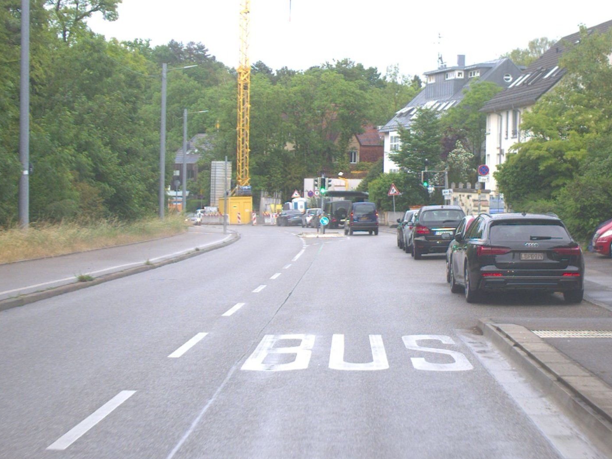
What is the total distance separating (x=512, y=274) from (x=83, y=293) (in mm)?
8575

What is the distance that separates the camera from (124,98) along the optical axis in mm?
78928

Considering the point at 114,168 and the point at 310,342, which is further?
the point at 114,168

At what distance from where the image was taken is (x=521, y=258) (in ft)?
76.3

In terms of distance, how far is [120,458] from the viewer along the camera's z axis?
29.6 feet

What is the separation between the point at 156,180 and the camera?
72.3 metres

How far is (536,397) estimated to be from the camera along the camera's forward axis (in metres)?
12.4

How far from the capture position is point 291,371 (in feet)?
46.2

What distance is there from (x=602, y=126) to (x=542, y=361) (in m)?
45.3

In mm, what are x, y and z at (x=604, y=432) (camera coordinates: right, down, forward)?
(1928, 1301, 9685)

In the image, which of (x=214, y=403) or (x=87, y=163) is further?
(x=87, y=163)

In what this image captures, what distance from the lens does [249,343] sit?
56.0 feet

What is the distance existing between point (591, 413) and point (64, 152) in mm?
43449

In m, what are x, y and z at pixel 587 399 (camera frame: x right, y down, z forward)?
(2.02, 1.21, 10.78)

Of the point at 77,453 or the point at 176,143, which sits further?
the point at 176,143

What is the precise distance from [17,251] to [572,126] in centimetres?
2775

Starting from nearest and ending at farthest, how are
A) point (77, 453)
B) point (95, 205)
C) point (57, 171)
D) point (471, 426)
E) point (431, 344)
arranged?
point (77, 453) < point (471, 426) < point (431, 344) < point (57, 171) < point (95, 205)

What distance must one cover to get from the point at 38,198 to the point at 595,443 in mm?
34545

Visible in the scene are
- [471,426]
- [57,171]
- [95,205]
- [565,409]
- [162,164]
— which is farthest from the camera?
[162,164]

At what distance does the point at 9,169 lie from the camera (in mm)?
41393

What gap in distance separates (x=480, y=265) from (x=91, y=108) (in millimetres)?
49224

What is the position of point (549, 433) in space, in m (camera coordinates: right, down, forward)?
(1.64, 1.37, 10.10)

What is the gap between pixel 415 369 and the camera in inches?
572
